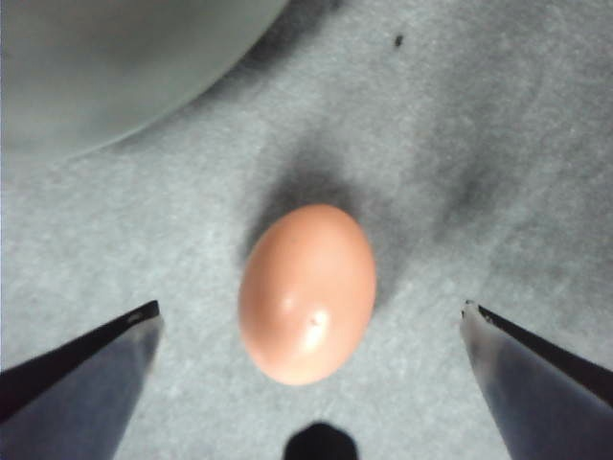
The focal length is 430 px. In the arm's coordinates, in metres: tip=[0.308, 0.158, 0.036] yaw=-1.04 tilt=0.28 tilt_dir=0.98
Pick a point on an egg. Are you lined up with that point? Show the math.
Egg: at (309, 278)
Spot straight below the gripper: (313, 312)
Offset right in the image: about 0.000 m
Offset up in the image: about 0.012 m
Image right, in the arm's axes = (cos(yaw), sin(yaw)) = (cos(-1.04), sin(-1.04)) = (0.506, -0.862)
Image up, in the arm's axes = (-sin(yaw), cos(yaw)) = (0.862, 0.506)
Move = offset right * image right + offset up * image up = 0.000 * (0.506, -0.862) + 0.012 * (0.862, 0.506) = (0.010, 0.006) m
Goal = tip + move = (0.308, 0.158) + (0.010, 0.006) = (0.318, 0.164) m
Length of the move = sqrt(0.010^2 + 0.006^2) = 0.012 m
Lined up (within 0.02 m)? 0.012 < 0.02, so yes
